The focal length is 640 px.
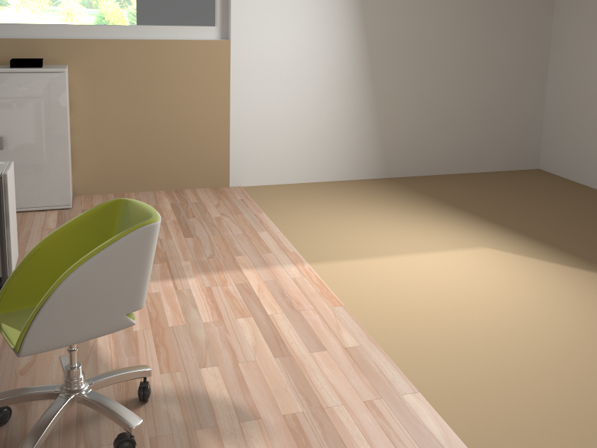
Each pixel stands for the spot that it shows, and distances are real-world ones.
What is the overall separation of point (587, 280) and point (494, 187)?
2120 millimetres

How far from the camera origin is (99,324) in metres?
2.31

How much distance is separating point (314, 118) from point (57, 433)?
3.88 m

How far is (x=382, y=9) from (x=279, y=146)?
1565 mm

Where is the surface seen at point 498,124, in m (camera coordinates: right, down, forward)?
(2.02, -1.00, 6.45)

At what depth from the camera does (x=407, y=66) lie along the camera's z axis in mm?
5942

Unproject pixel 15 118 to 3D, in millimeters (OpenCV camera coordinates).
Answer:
(-2102, -772, 4692)

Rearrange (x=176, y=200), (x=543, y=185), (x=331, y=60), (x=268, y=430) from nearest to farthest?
(x=268, y=430) < (x=176, y=200) < (x=331, y=60) < (x=543, y=185)

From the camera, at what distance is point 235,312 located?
348 centimetres

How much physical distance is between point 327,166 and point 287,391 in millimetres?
3437

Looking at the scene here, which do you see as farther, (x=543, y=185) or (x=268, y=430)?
(x=543, y=185)

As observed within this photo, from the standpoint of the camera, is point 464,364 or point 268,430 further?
point 464,364

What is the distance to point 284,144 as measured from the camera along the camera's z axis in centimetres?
581

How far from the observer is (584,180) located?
618 cm

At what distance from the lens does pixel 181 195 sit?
17.9 ft

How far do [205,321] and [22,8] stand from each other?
3.16 m

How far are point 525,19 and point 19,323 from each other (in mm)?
5542

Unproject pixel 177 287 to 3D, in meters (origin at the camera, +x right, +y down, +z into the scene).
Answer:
(-0.69, 0.35, 3.74)

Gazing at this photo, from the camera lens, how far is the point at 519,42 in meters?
6.23

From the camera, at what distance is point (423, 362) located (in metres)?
3.06

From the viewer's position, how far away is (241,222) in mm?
4840

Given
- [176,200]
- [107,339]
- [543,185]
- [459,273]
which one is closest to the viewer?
[107,339]

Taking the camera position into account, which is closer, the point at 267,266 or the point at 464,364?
the point at 464,364
